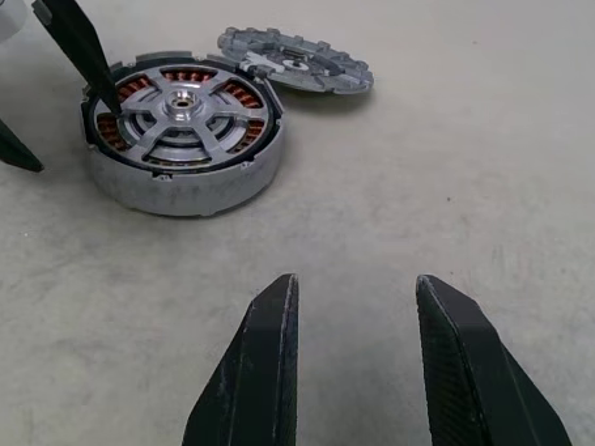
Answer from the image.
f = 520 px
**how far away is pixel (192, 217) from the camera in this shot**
22.3 centimeters

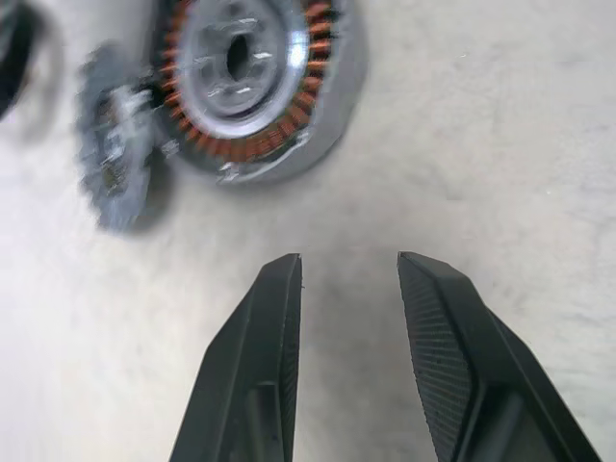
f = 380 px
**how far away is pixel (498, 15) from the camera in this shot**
11.5 centimeters

